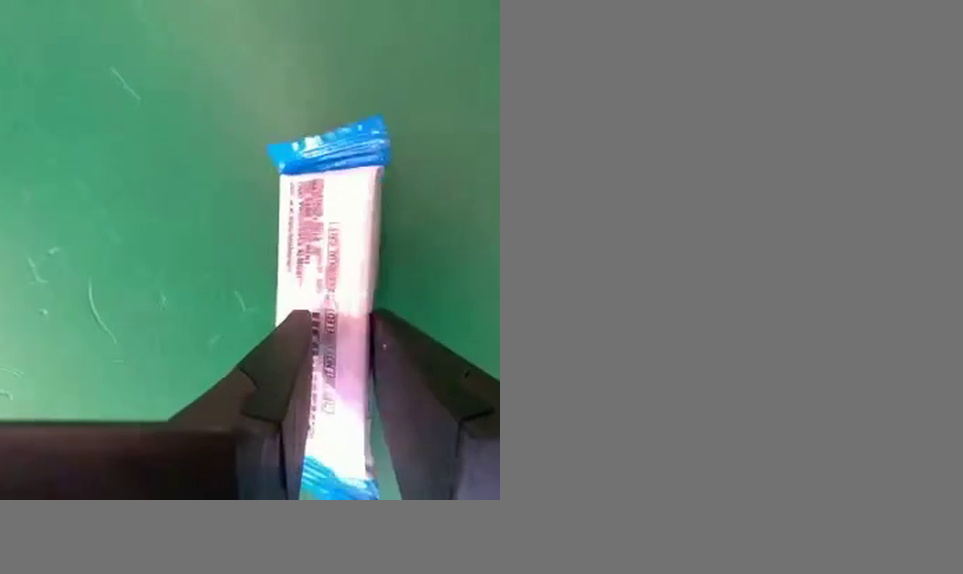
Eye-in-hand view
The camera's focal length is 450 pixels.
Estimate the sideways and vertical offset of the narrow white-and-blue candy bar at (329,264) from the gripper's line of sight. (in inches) 0.2 inches left, 0.6 inches up
